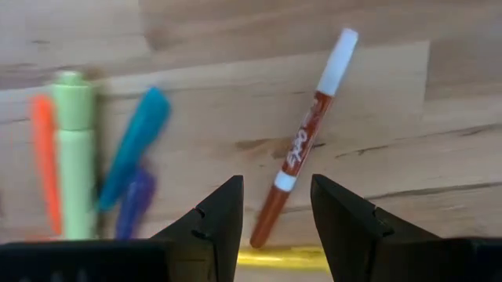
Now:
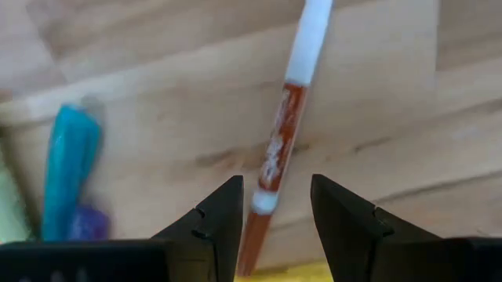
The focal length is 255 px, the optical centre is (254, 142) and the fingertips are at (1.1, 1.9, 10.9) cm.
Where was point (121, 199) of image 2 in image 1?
[170, 168]
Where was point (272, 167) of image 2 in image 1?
[295, 156]
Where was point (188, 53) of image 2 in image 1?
[247, 62]
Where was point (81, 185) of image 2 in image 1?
[143, 151]
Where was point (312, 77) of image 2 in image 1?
[336, 91]
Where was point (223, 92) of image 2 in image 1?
[267, 93]
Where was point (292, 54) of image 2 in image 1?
[323, 73]
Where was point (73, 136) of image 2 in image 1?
[150, 113]
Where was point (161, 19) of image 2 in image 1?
[233, 35]
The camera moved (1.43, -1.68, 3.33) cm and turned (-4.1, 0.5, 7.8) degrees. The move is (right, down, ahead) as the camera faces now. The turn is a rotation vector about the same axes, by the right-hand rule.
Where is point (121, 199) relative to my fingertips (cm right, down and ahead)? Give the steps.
In image 1: (170, 168)
Lens distortion: small
Corrected for the turn = (170, 168) rotated by (4.1, -0.5, -7.8) degrees = (171, 161)
Parallax in x = 171 - 121 = 50 px
Pixels from centre = 171 - 254 = -83 px
Depth = (focal length * move right - pixels from centre * move ahead) / parallax = (255 * 1.43 - (-83) * 3.33) / 50 = (364.65 - (-276.39)) / 50 = 641.04 / 50 = 12.8 cm
Right of the camera = (x - centre x) * depth / focal length = (121 - 254) * 12.8 / 255 = -6.7 cm
Down from the camera = (y - centre y) * depth / focal length = (199 - 142) * 12.8 / 255 = 2.9 cm
Offset = (right, down, depth) - fingertips = (-6.7, 2.9, 12.8) - (1.1, 1.9, 10.9) = (-7.8, 1.0, 1.9) cm
Would the fingertips close on that exact spot? no
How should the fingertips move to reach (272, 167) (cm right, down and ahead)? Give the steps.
In image 1: (295, 156)
Lens distortion: small
Corrected for the turn = (295, 156) rotated by (4.1, -0.5, -7.8) degrees = (293, 132)
Parallax in y = 132 - 167 = -35 px
Pixels from centre = 132 - 142 = -10 px
Depth = (focal length * move down - pixels from centre * move ahead) / parallax = (255 * (-1.68) - (-10) * 3.33) / (-35) = (-428.4 - (-33.3)) / (-35) = -395.1 / (-35) = 11.3 cm
Right of the camera = (x - centre x) * depth / focal length = (272 - 254) * 11.3 / 255 = 0.8 cm
Down from the camera = (y - centre y) * depth / focal length = (167 - 142) * 11.3 / 255 = 1.1 cm
Offset = (right, down, depth) - fingertips = (0.8, 1.1, 11.3) - (1.1, 1.9, 10.9) = (-0.3, -0.8, 0.4) cm
Would the fingertips close on that exact spot? maybe
